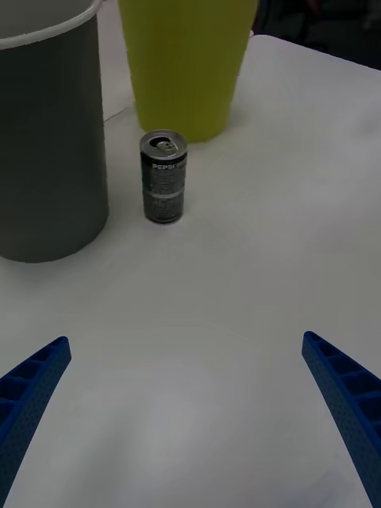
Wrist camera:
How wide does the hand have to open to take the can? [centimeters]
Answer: 5.0 centimeters
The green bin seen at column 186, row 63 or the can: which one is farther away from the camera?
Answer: the green bin
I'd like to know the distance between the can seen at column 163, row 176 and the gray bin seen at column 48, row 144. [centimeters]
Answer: 12.4 centimeters
